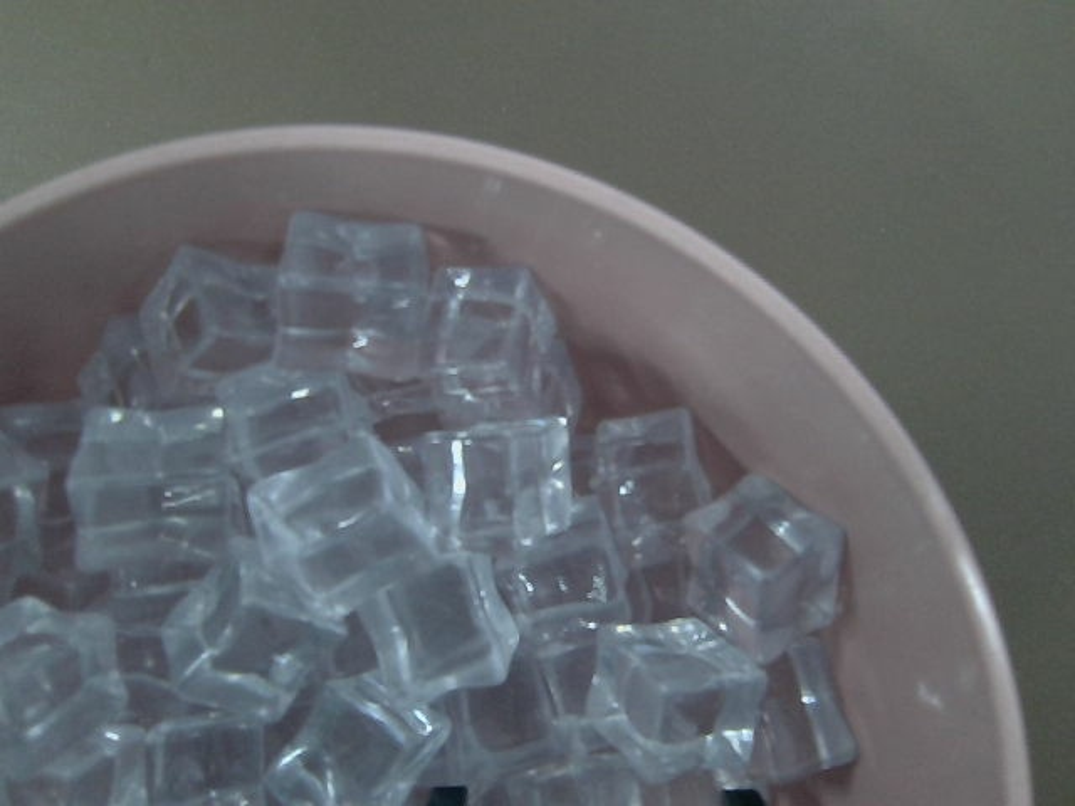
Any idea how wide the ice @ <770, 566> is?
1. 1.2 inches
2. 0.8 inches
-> 1. 1.2 inches
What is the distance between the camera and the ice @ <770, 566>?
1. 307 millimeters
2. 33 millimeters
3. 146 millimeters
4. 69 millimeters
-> 3. 146 millimeters
